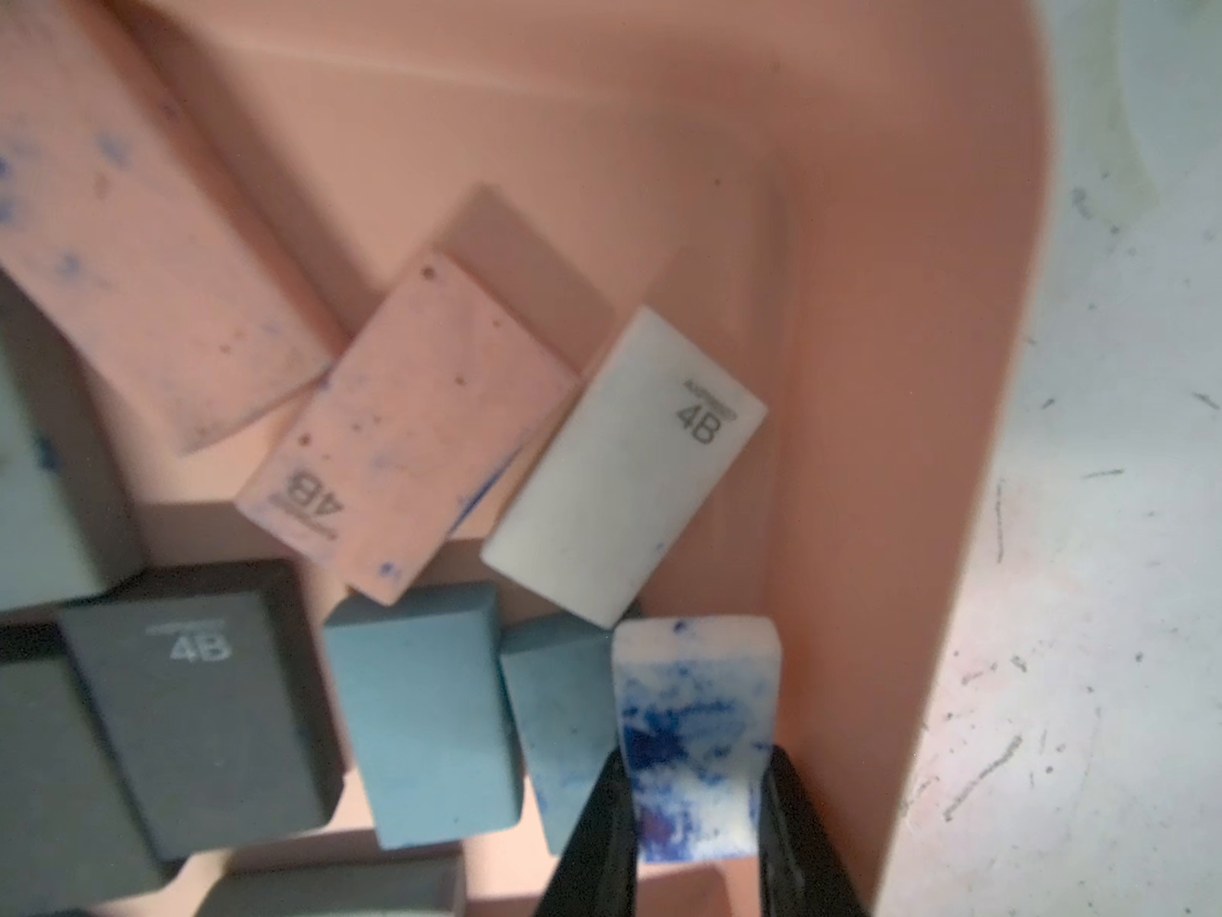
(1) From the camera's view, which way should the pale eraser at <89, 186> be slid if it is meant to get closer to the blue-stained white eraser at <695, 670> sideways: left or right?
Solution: Right
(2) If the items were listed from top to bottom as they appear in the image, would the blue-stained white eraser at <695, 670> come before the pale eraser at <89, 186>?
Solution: No
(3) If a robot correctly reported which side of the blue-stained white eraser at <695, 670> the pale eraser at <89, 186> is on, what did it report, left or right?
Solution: Left
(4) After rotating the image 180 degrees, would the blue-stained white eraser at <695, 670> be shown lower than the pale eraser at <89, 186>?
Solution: No
